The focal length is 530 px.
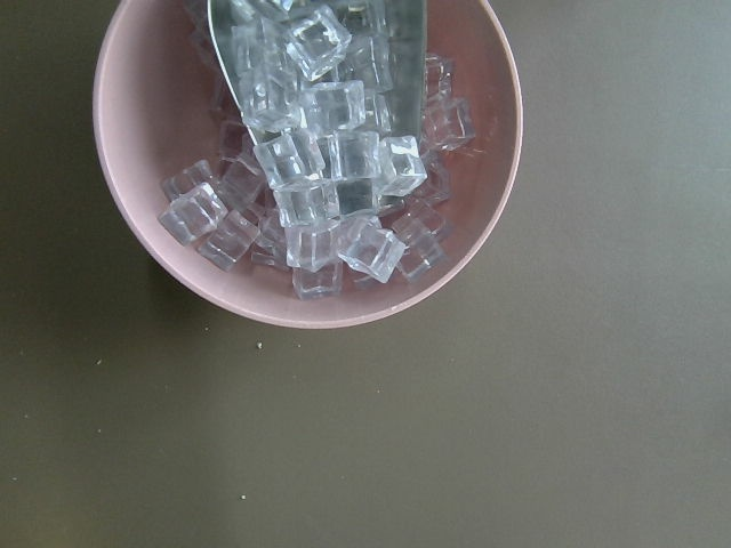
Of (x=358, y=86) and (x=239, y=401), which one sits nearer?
(x=358, y=86)

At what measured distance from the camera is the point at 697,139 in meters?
0.38

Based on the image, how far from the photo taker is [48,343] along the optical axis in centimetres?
32.6

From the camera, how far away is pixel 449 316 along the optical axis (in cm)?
36.0

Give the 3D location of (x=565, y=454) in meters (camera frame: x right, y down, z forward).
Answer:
(0.141, 0.130, 0.375)

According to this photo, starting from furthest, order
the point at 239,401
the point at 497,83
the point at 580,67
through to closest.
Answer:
the point at 580,67 → the point at 239,401 → the point at 497,83

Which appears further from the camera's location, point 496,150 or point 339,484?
point 339,484

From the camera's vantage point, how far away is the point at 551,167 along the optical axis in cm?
36.6

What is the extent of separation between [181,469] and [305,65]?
25.9 cm

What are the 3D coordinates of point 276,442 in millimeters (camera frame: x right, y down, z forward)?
(-59, 112, 347)

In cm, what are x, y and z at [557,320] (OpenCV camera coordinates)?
(13.4, 3.4, 37.0)

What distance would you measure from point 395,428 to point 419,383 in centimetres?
3.5

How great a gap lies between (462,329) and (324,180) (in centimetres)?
15.7

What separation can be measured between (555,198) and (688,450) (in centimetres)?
21.3

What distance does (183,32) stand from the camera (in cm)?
27.8

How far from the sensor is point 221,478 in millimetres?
343

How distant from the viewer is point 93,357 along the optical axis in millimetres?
330

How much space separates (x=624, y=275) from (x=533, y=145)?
0.372ft

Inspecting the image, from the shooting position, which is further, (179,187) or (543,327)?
(543,327)

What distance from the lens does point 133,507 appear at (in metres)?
0.34

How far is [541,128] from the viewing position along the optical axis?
0.36 m

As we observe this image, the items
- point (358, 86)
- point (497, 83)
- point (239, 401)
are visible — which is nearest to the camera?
point (358, 86)

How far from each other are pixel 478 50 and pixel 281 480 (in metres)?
0.29
